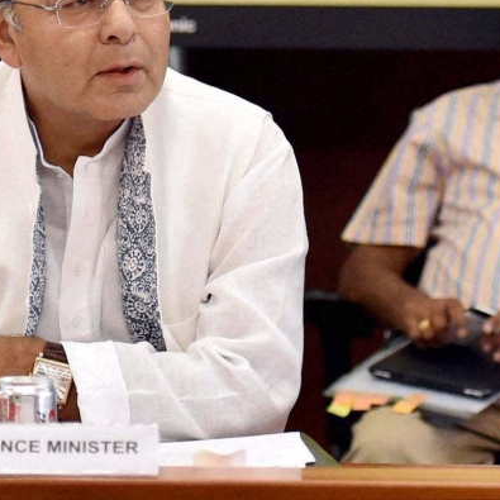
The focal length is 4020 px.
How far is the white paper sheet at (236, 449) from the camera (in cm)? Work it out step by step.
Opposite edges: (159, 456), (309, 449)
Physical span ~ 15.2 cm
Span in pixels = sqrt((309 - 159)**2 + (456 - 449)**2) = 150 px
Depth = focal length * physical span / span in pixels = 4020 * 15.2 / 150 = 407.4 cm
